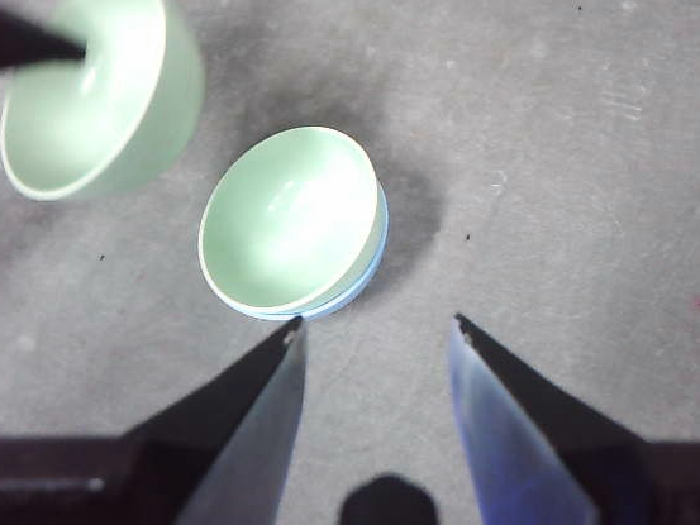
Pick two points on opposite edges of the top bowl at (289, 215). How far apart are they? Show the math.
Real size ≈ 13.5 cm
Opposite edges: (223, 299), (354, 141)
Size in pixels = sqrt((354 - 223)^2 + (299 - 141)^2) = 205 px
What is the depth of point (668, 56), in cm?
46.8
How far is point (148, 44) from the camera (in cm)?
37.4
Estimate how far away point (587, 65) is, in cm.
47.8
